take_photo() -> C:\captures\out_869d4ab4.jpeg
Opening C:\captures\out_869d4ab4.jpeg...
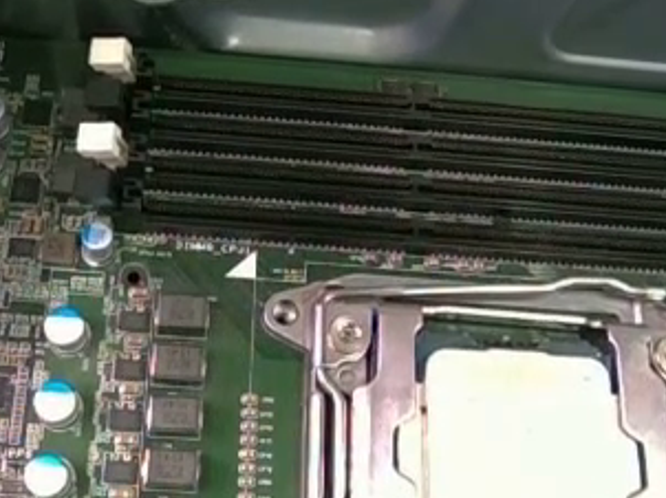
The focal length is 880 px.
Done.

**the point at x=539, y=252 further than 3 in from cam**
Yes.

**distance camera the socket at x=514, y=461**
7.0 in.

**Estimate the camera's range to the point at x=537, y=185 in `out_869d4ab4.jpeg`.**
8.1 in.

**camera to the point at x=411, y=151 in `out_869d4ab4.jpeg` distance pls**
7.9 in.

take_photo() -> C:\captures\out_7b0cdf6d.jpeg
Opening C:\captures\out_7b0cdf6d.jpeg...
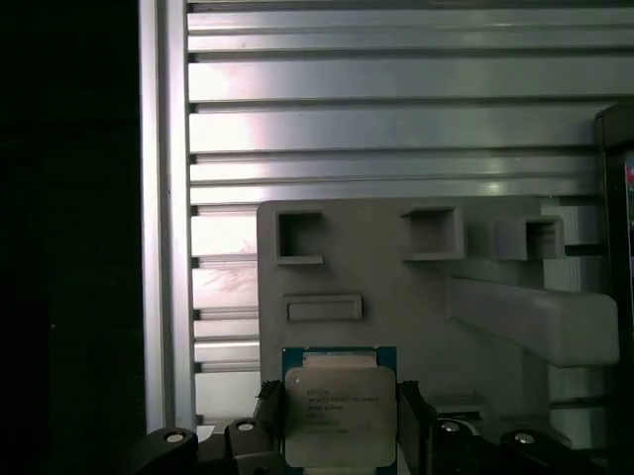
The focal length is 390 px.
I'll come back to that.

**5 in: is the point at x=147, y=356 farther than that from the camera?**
Yes.

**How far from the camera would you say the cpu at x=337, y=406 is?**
5.9 in.

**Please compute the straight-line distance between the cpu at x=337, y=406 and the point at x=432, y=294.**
6.6 in.

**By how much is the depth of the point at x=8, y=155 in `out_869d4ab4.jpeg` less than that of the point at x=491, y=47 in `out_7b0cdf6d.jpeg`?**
4.7 in.

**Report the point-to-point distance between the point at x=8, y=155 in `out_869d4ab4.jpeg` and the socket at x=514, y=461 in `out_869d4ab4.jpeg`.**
5.0 in.

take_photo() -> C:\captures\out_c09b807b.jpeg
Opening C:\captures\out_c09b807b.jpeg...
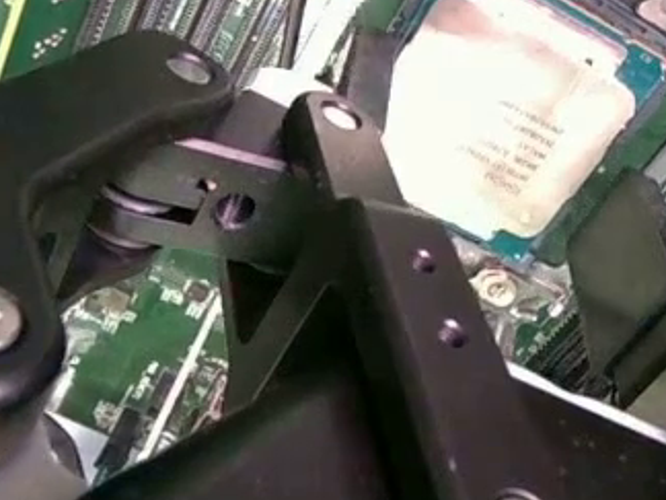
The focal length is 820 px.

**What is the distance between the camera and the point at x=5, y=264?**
2.9 in.

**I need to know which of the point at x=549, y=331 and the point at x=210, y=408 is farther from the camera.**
The point at x=210, y=408.

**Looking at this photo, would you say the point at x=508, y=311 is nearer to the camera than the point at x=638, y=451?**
No.

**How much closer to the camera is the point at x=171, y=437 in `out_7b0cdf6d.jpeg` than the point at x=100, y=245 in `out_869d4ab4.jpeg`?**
2.8 in.

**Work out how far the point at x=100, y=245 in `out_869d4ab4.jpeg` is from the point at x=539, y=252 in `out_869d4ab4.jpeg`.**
3.8 in.

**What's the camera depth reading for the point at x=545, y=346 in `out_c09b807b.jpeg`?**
7.6 in.

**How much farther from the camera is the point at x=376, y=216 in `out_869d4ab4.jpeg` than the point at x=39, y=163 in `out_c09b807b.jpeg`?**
4.4 in.

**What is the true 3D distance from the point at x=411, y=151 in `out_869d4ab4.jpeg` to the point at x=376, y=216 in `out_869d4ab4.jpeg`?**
0.7 in.

